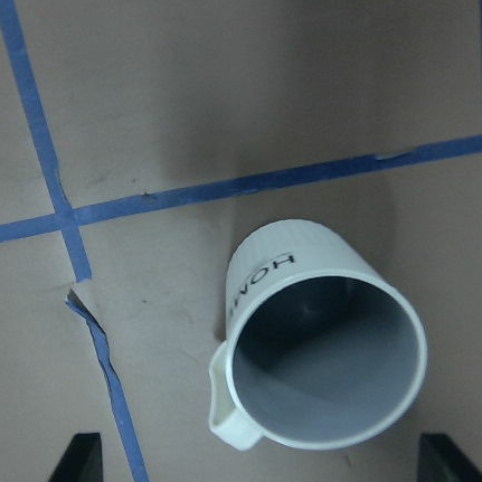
Camera view: the cup left or right of the gripper? Reply in plain English.
To grasp the cup, the jaws have to slide right.
Is the cup still farther away than 0.2 m along the line the tool tip is pointing? Answer yes or no.
no
Distance from the jaw tips to the handle located at (229, 423) along the approach axis? Reply in plain English.
Along where the gripper points, the separation between its tips and the handle located at (229, 423) is 0.075 m.
Quick one: lateral offset from the jaws to the handle located at (229, 423)? Reply in plain English.
The left/right gap between the gripper fingers and the handle located at (229, 423) measures 0.006 m to the left.
